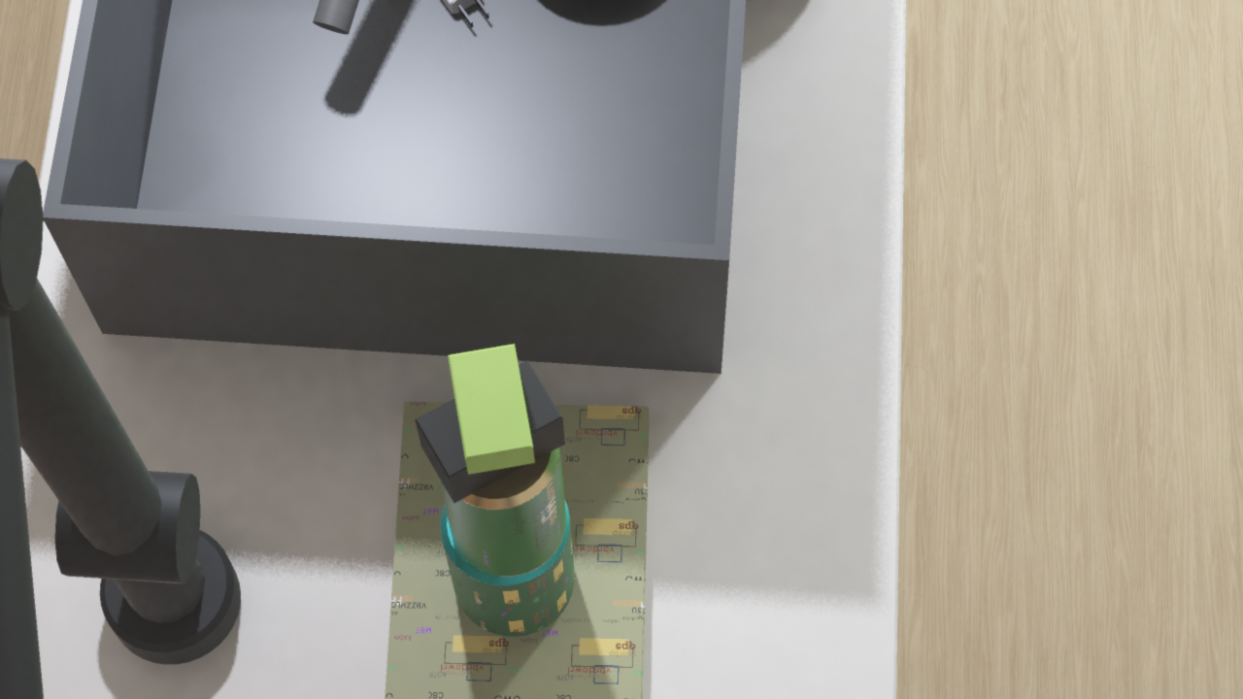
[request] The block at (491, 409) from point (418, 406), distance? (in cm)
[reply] 33
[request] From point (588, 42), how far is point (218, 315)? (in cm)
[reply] 32
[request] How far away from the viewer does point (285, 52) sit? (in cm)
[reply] 164
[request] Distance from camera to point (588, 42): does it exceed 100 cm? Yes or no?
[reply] Yes
